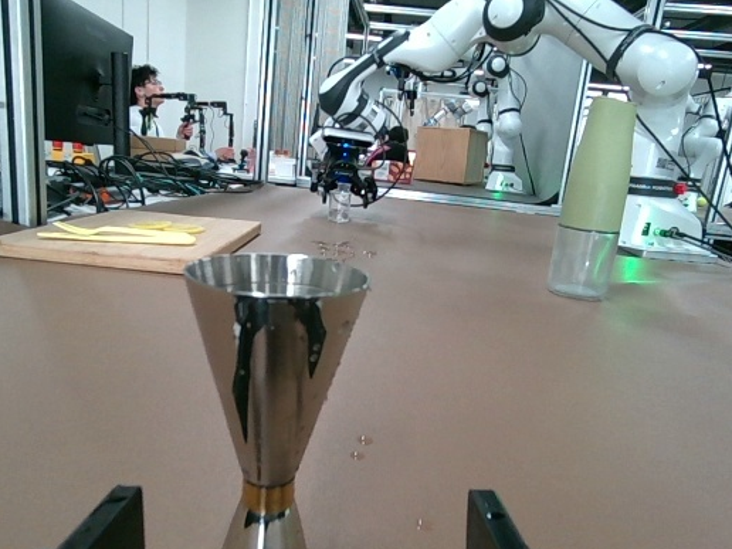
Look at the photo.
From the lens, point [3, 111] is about 67.2 cm away.
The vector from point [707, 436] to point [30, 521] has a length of 36.0 cm.
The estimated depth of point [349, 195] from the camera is 114.9 cm.
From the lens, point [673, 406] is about 37.5 cm away.
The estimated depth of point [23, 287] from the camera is 47.8 cm.
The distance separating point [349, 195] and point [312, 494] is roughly 95.1 cm.
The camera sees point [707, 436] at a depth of 33.6 cm.
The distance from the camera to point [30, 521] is 19.6 cm.
